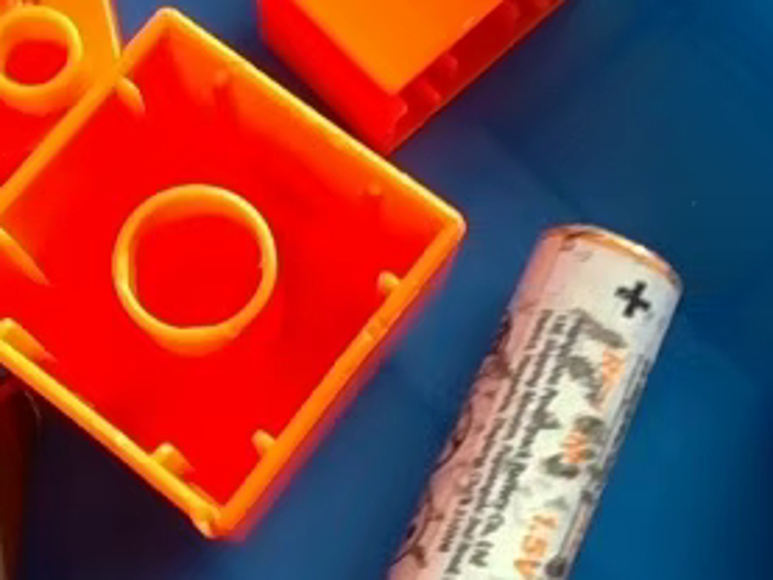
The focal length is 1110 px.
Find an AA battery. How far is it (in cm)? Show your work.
Location: (509, 497)
Edges: (437, 469), (584, 530)
Size in pixels = sqrt((584 - 437)^2 + (530 - 469)^2) = 159 px
Actual size: about 1.4 cm
Distance from the camera = focal length * actual size / size in pixels = 1110 * 1.4 / 159 = 9.8 cm
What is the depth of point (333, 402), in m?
0.088
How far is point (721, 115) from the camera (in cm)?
11.8
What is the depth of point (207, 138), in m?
0.099
